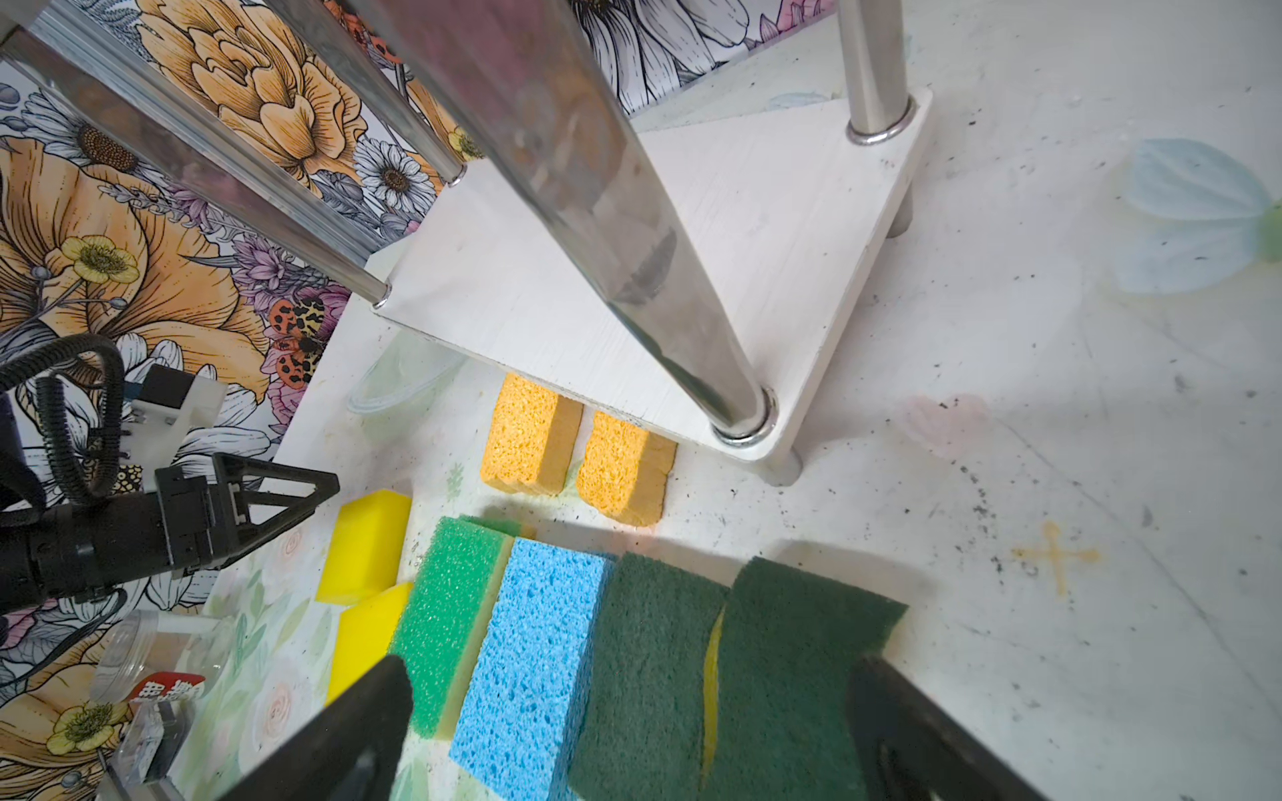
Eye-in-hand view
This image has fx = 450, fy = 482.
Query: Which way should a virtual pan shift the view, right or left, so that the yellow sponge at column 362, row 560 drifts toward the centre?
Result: left
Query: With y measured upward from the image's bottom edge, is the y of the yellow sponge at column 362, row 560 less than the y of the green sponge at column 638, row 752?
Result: no
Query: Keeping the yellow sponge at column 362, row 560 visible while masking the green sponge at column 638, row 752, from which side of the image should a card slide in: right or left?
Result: right
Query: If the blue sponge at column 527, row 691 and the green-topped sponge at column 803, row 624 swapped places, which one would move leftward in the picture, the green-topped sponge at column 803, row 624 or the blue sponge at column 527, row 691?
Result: the green-topped sponge
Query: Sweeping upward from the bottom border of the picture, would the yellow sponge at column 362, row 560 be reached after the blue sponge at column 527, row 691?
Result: yes
